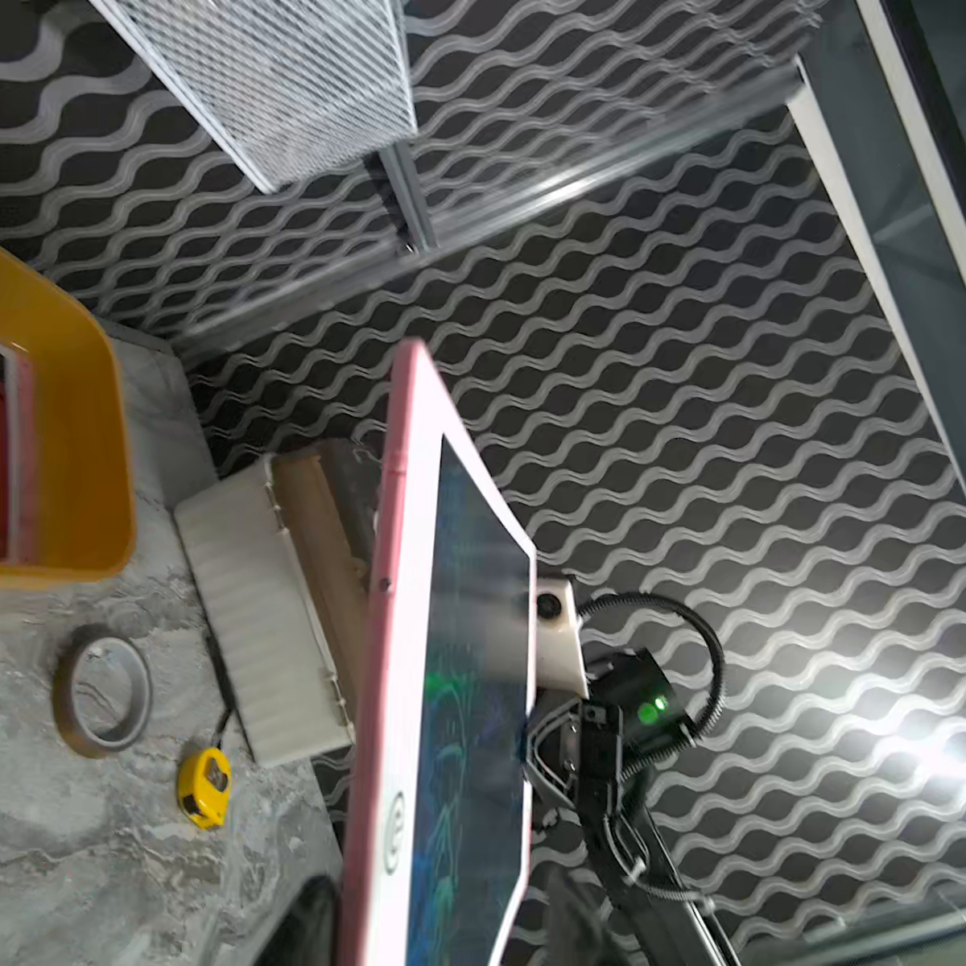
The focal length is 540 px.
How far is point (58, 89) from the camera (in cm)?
40.2
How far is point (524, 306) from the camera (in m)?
0.762
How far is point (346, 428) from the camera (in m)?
0.777
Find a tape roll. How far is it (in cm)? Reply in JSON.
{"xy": [91, 742], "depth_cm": 41.6}
